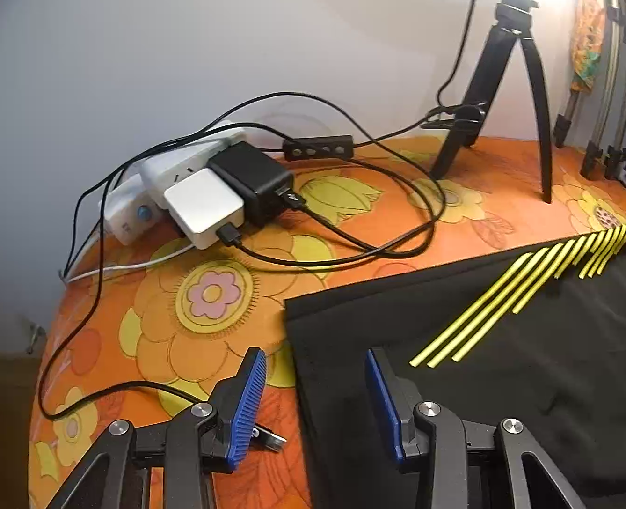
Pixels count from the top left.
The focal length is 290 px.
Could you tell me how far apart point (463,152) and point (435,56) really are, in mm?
~115 millimetres
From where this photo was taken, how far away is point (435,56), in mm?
I'd say 234 millimetres.
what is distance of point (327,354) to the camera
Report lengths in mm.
It's 145 millimetres away.
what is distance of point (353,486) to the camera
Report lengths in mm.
Around 98 millimetres.
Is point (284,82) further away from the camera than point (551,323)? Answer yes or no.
Yes
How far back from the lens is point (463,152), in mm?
Around 279 millimetres.
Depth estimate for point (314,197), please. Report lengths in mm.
Depth: 246 millimetres.
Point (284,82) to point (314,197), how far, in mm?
My estimate is 124 millimetres.
